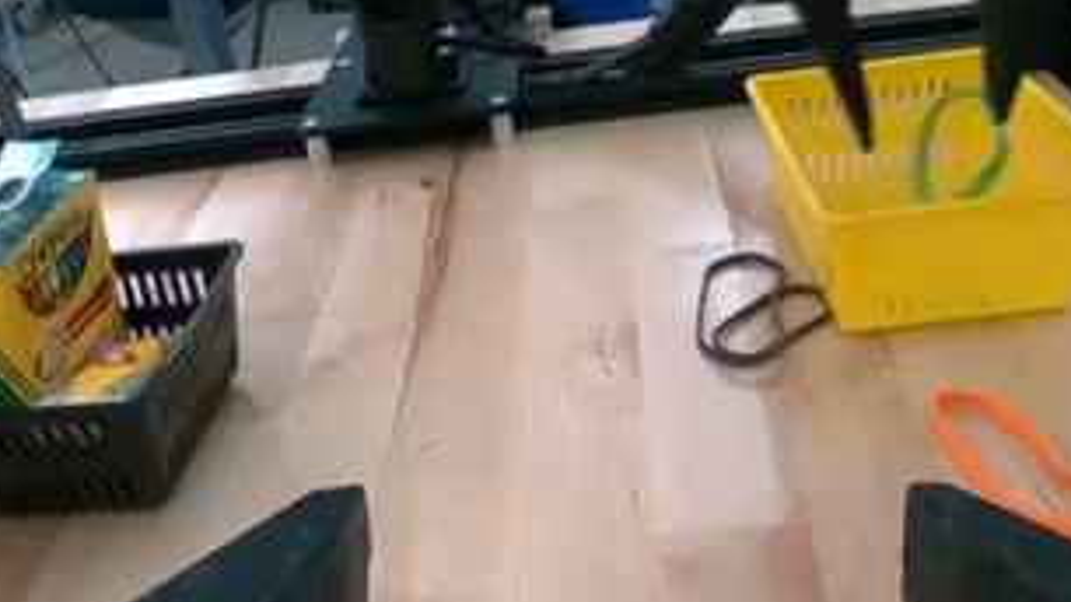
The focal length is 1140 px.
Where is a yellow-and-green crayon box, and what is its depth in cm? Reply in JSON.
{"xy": [22, 264], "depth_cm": 36.5}
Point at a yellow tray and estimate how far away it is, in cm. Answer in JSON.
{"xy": [939, 260], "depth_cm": 40.4}
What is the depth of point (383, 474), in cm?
39.5
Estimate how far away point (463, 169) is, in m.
0.619
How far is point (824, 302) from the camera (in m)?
0.451
